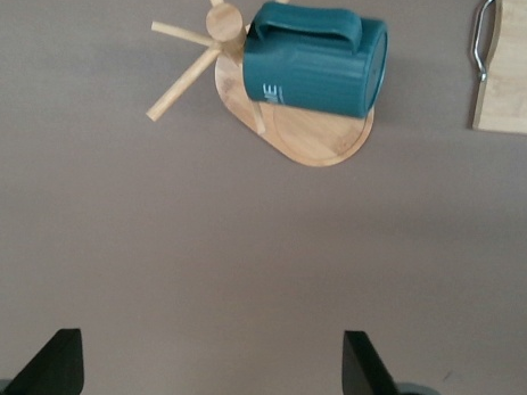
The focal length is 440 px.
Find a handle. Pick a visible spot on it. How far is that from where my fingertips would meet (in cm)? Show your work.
Where the fingertips would meet: pixel (212, 357), depth ≈ 16.4 cm
Handle: pixel (326, 23), depth ≈ 30.4 cm
Ahead = object depth − fingertip depth = 30.4 − 16.4 = 14.0 cm
Right of the fingertips ≈ 7.0 cm
Down from the fingertips ≈ -17.8 cm
Straight-line distance = √(ahead² + right² + down²) = √(14.0² + 7.0² + (-17.8)²) = 23.7 cm
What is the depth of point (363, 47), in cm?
31.2
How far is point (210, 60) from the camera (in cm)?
34.3
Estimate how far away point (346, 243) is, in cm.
61.4
